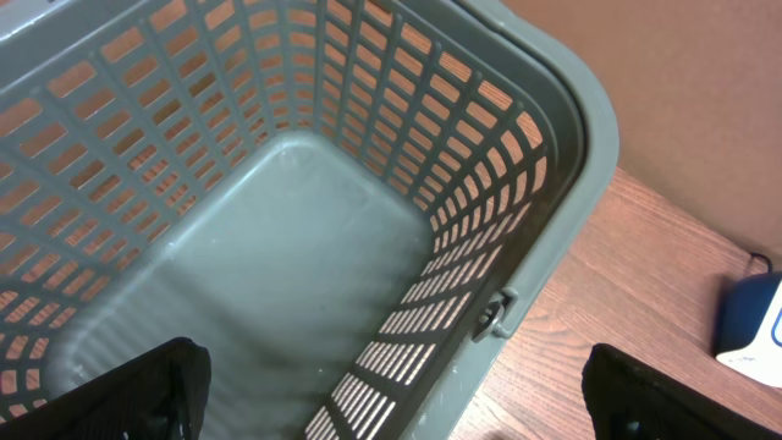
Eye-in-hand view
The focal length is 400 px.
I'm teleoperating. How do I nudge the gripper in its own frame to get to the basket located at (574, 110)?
Right 0.107 metres / up 0.029 metres / forward 0.165 metres.
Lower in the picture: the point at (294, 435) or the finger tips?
The point at (294, 435).
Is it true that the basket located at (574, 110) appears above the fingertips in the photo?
Yes.
